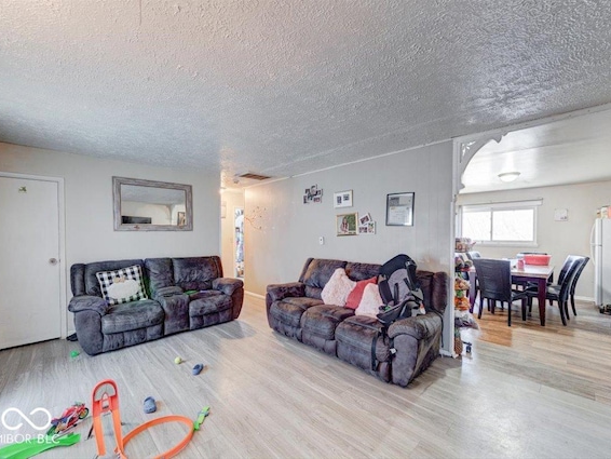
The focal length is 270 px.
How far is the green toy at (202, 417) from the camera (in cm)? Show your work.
Edge pixels: (209, 406), (194, 429)
Actual size ≈ 19.9 cm
Apparent size = √((209 − 194)² + (429 − 406)²) = 27 px
Depth = focal length × actual size / apparent size = 270 × 19.9 / 27 = 199.0 cm
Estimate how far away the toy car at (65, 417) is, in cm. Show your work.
Edge pixels: (47, 434), (86, 405)
Actual size ≈ 34.1 cm
Apparent size = √((86 − 47)² + (434 − 405)²) = 49 px
Depth = focal length × actual size / apparent size = 270 × 34.1 / 49 = 187.9 cm
